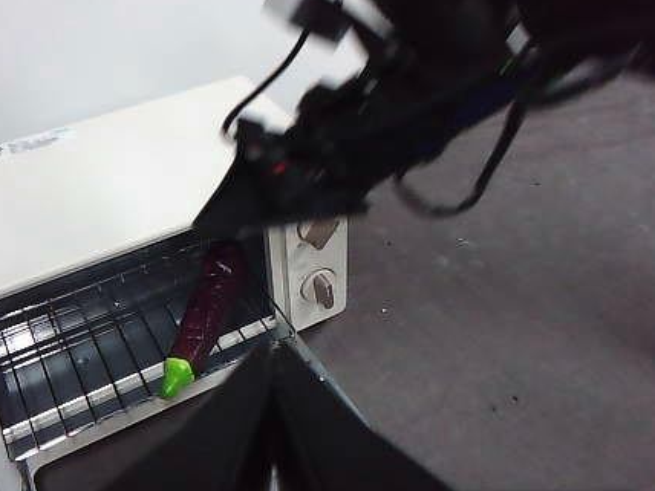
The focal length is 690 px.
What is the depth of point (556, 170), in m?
0.901
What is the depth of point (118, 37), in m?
0.831
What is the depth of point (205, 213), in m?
0.450
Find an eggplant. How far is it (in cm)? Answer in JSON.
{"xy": [207, 318], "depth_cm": 59.3}
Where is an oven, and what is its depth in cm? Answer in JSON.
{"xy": [32, 196], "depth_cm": 57.2}
